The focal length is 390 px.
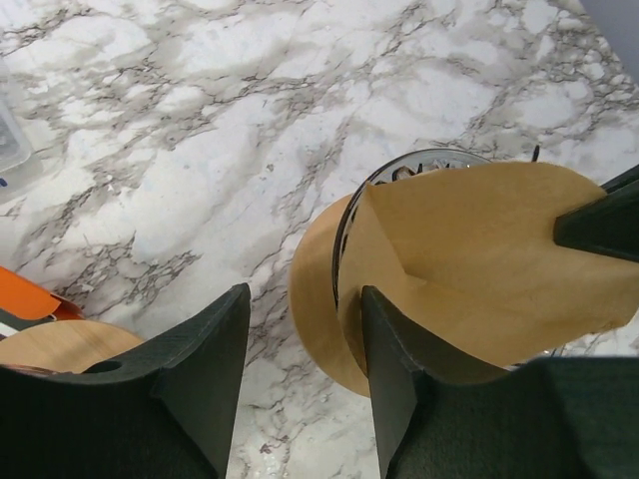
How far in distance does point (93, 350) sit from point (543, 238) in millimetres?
234

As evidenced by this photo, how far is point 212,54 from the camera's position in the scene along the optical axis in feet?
1.235

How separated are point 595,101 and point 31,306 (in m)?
0.600

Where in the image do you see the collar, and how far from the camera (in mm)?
[319,288], 211 mm

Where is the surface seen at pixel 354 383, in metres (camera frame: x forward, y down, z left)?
(0.206, 0.074, -0.017)

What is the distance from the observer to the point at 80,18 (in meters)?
0.357

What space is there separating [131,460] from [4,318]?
0.265 m

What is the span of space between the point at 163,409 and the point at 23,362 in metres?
0.195

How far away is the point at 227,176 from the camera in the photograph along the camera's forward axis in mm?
357

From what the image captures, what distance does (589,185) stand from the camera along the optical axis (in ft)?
0.483

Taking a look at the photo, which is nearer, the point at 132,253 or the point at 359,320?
the point at 359,320

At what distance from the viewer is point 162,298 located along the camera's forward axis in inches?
12.86

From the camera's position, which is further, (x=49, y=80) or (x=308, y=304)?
(x=49, y=80)

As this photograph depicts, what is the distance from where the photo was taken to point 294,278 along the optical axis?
0.211 meters

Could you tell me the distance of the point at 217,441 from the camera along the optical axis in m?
0.101

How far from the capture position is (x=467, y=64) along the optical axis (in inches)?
17.15

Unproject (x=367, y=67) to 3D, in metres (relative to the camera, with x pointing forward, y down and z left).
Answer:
(0.409, -0.186, -0.047)

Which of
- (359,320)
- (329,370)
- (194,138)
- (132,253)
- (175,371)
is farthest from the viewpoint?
(194,138)
